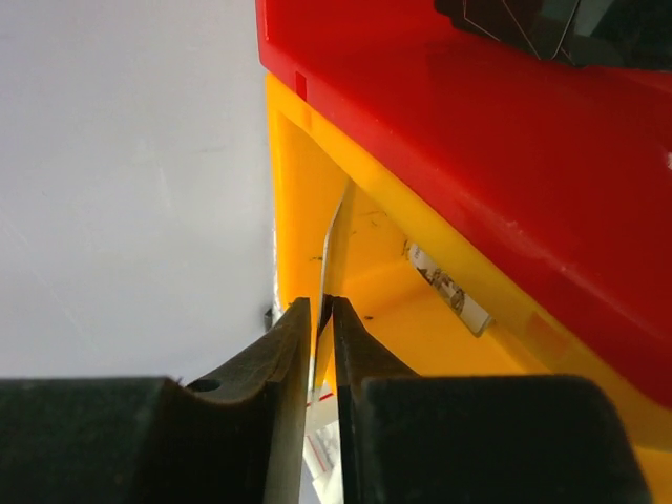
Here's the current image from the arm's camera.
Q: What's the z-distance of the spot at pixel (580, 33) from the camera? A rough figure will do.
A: 11 centimetres
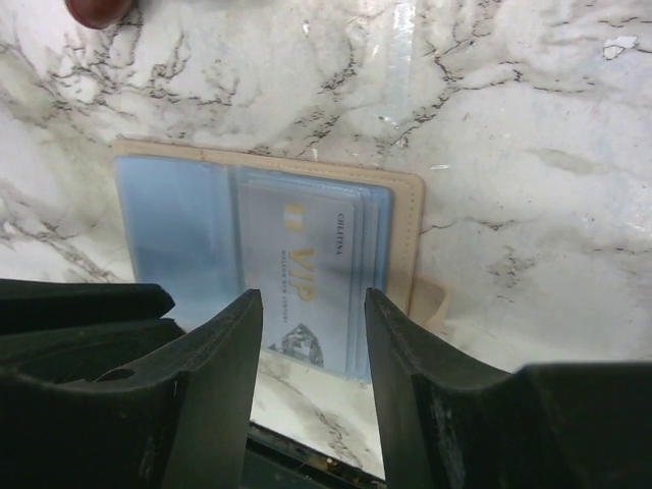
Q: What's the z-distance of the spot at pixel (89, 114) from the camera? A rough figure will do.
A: 21 centimetres
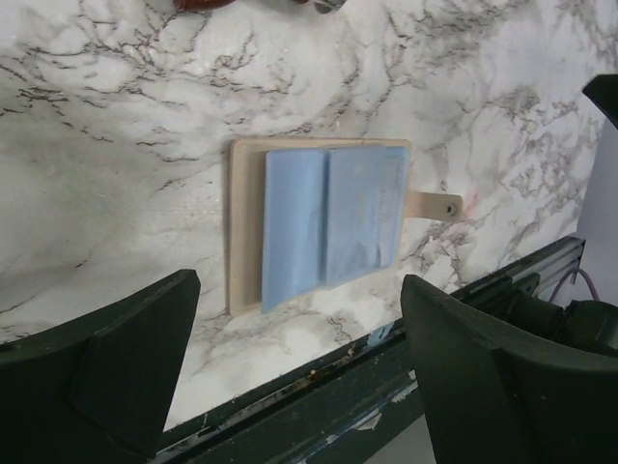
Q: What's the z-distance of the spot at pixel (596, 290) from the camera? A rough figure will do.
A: 71 centimetres
